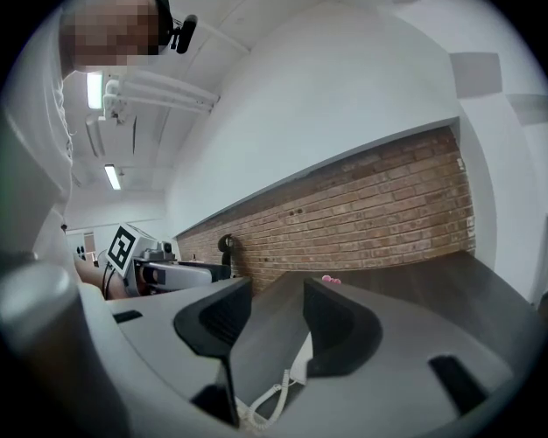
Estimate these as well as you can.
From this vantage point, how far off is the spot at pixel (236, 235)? 56.9 in
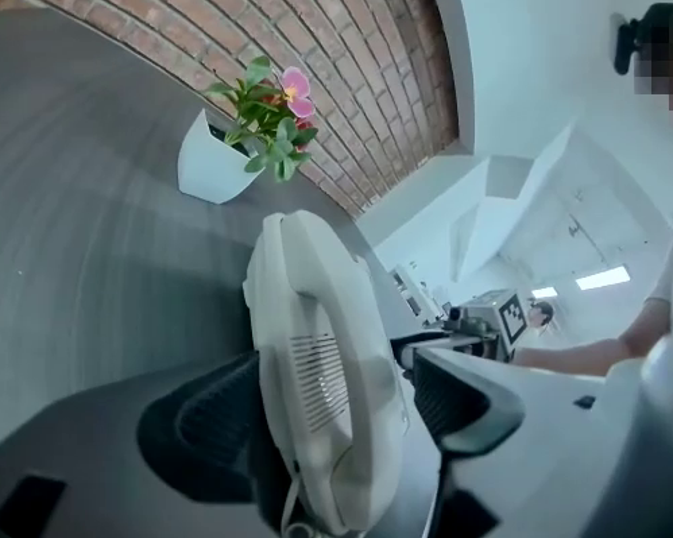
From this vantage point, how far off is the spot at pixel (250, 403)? 2.8 in
